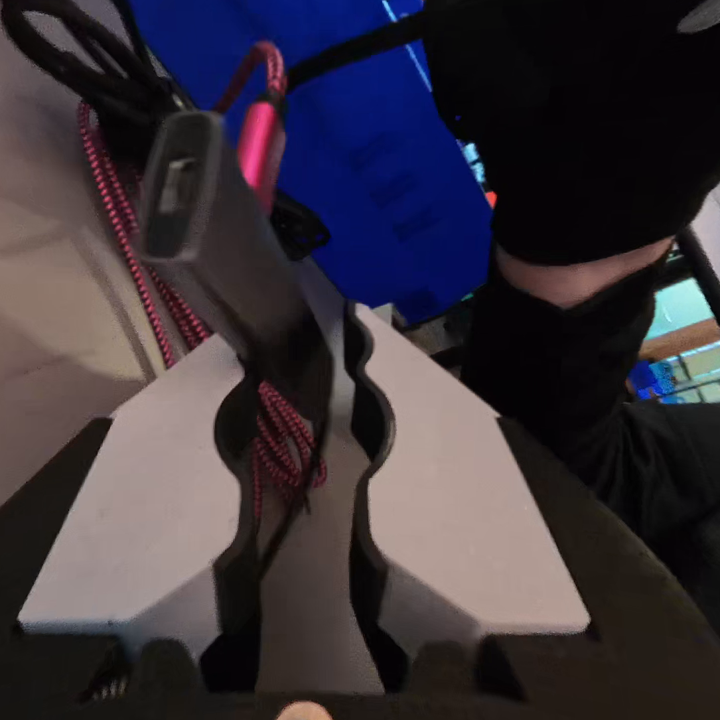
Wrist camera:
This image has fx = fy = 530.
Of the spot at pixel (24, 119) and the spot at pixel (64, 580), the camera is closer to the spot at pixel (64, 580).
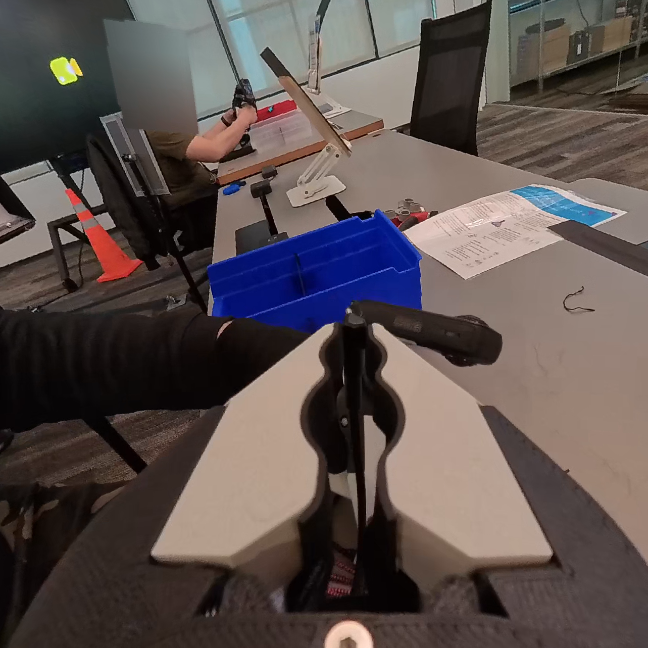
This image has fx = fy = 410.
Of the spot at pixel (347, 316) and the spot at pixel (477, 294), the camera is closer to the spot at pixel (347, 316).
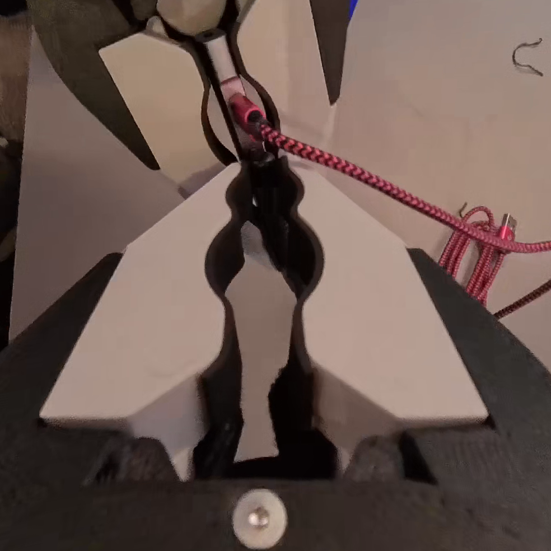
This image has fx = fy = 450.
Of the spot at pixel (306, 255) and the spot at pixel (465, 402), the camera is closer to the spot at pixel (465, 402).
